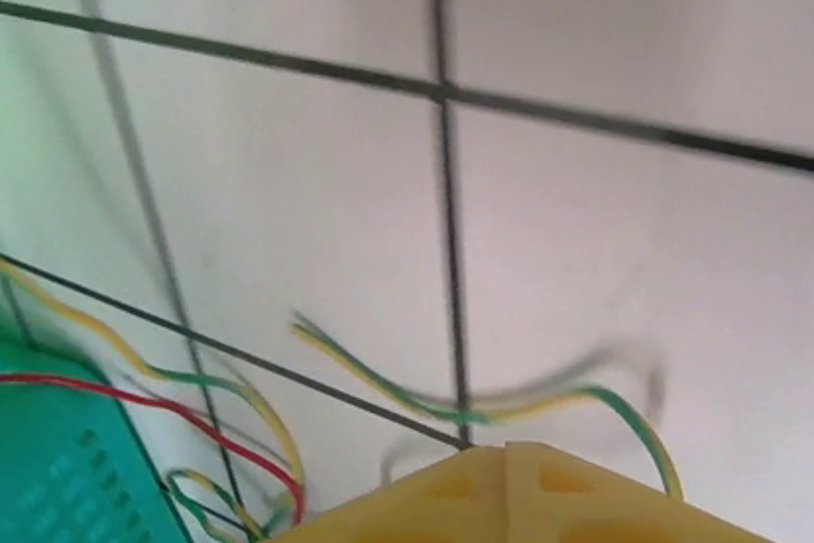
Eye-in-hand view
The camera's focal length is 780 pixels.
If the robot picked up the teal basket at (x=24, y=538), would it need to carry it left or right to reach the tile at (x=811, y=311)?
right
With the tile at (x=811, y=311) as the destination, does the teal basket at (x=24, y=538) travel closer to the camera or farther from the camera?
closer
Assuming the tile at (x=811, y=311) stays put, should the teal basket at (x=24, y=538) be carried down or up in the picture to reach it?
up
